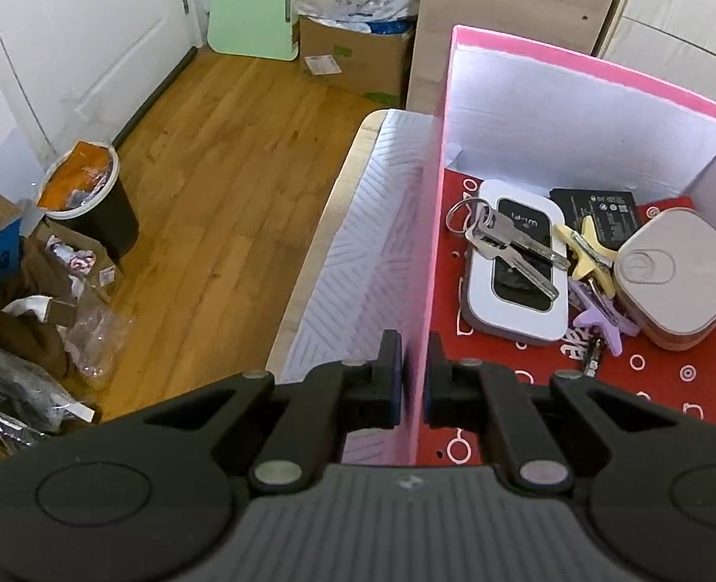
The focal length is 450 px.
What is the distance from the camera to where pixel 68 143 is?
1056mm

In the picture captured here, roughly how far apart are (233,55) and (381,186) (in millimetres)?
1569

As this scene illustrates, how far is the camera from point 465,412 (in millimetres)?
98

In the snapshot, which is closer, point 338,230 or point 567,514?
point 567,514

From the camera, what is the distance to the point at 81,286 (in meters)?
0.905

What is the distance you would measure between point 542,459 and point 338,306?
180 mm

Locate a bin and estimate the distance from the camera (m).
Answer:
(97, 201), 0.881 m

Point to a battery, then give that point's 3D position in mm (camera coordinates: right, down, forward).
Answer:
(593, 354), at (126, 38, 221)

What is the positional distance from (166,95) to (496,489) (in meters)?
1.686

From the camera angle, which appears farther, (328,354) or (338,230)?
(338,230)

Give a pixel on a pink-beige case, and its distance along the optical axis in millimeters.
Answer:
[678, 280], 206 millimeters

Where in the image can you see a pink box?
(432, 250)

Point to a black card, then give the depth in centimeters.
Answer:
(599,210), 26.6 centimeters

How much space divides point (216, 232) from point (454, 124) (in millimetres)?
981

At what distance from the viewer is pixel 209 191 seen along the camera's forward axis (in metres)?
1.208

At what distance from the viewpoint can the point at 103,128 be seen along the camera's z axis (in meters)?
1.190

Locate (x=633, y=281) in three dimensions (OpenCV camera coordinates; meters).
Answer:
(0.153, -0.002, 0.219)

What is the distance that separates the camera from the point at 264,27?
138.9 cm

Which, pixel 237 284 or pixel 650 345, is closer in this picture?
pixel 650 345

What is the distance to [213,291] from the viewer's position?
1067 mm

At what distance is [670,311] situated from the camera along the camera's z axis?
20.1 centimetres

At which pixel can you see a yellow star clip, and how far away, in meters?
(587, 250), 0.239 meters

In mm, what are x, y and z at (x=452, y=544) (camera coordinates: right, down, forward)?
(10, 31, 47)
